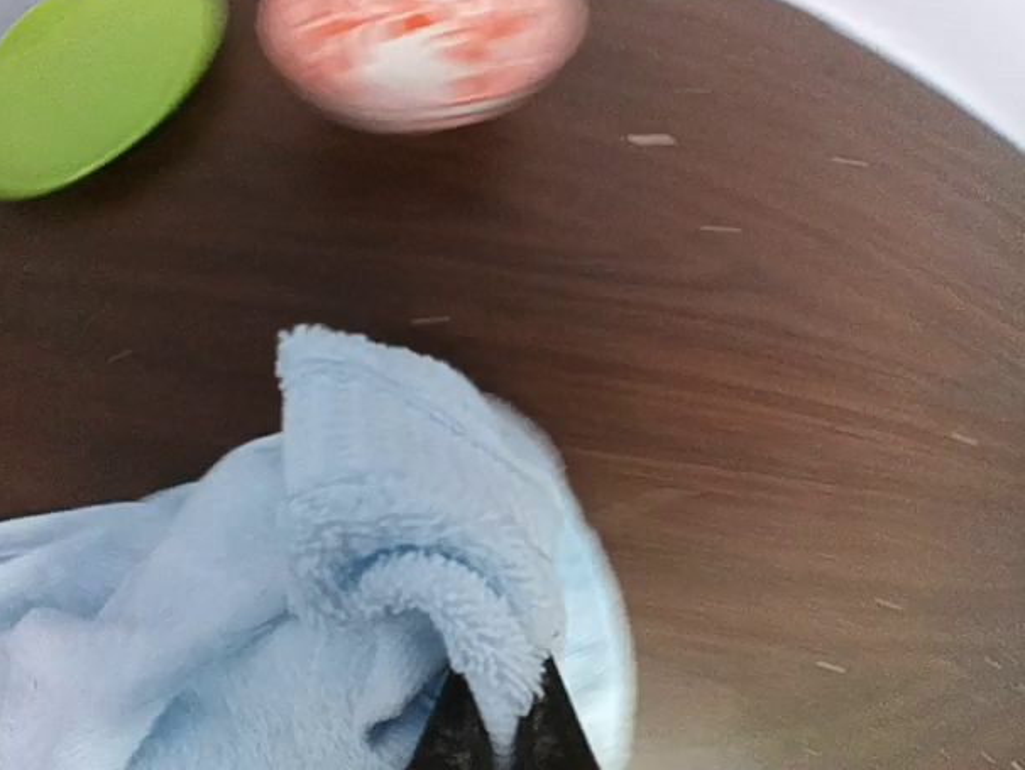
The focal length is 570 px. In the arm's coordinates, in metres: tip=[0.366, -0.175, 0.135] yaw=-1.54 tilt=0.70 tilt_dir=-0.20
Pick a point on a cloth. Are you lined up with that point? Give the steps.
Cloth: pixel (132, 676)
Spot straight below the gripper: (504, 675)
Gap right in the picture ≈ -0.104 m
Gap up in the picture ≈ -0.028 m
Picture right, in the arm's axes = (cos(yaw), sin(yaw)) = (cos(-1.54), sin(-1.54)) = (0.031, -1.000)
Picture up, in the arm's axes = (-sin(yaw), cos(yaw)) = (1.000, 0.031)
Move = gap right × picture right + gap up × picture up = -0.104 × (0.031, -1.000) + (-0.028) × (1.000, 0.031) = (-0.031, 0.103) m
Target = tip + move = (0.366, -0.175) + (-0.031, 0.103) = (0.335, -0.072) m
Length of the move = √((-0.031)² + 0.103²) = 0.108 m
Lined up (within 0.02 m)? 0.108 ≥ 0.02, so no
